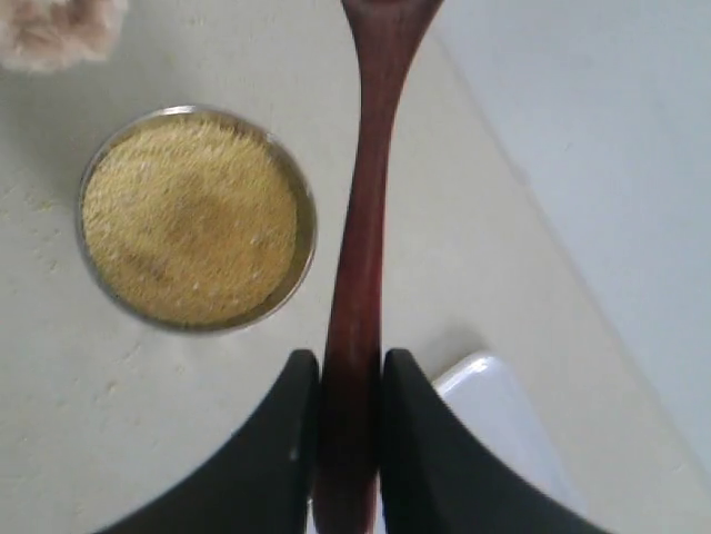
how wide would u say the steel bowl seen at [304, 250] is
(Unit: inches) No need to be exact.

around 5 inches

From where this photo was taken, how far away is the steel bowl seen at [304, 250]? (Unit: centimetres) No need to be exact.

around 35 centimetres

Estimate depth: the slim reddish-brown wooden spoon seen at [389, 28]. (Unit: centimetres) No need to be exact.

around 12 centimetres

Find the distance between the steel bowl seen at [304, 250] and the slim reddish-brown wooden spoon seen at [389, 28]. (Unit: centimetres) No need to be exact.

around 23 centimetres

